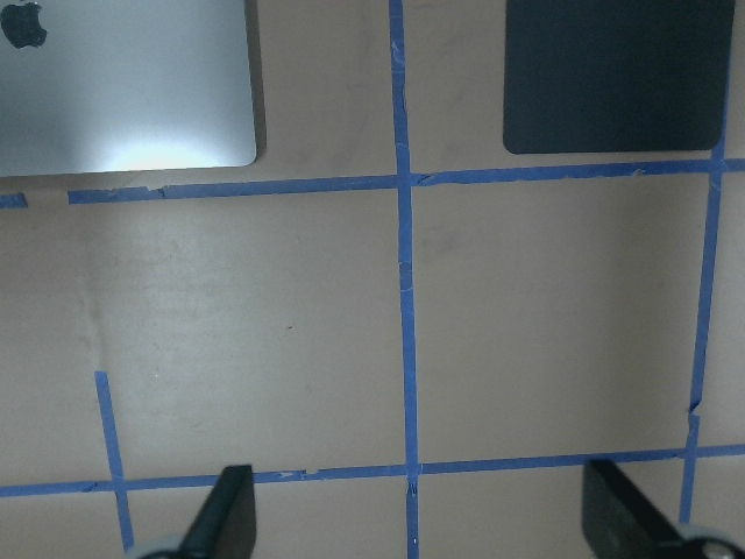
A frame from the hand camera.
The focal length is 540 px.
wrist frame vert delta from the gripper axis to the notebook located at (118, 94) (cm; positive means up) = 16.9
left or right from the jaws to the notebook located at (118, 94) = left
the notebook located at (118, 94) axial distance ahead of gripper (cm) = 24.1
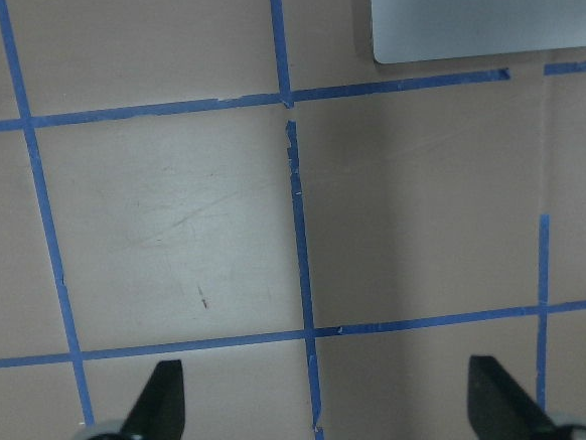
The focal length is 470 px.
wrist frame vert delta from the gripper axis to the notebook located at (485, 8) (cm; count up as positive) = 20.0
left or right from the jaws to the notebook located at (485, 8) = right
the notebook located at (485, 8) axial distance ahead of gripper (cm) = 27.4
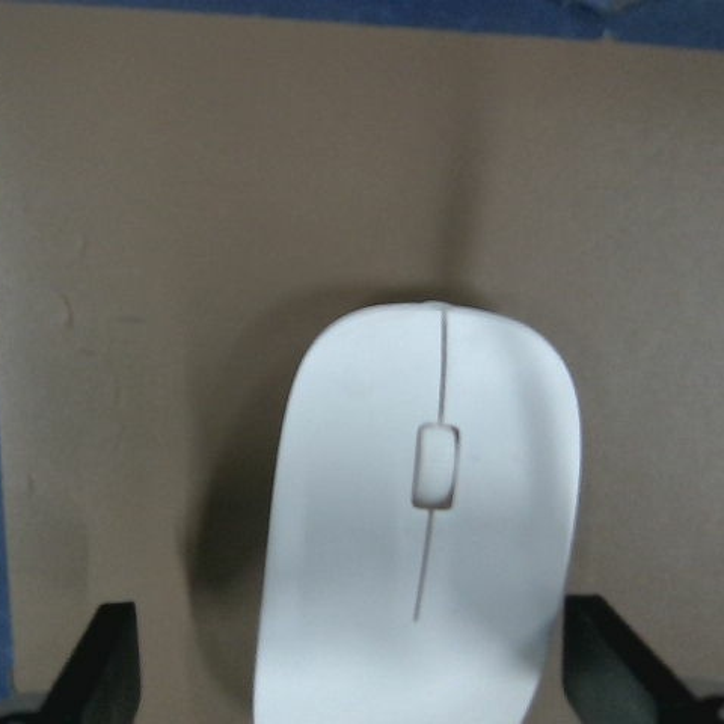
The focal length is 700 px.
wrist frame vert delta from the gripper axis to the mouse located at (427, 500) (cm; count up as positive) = 3.7
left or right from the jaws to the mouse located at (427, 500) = right
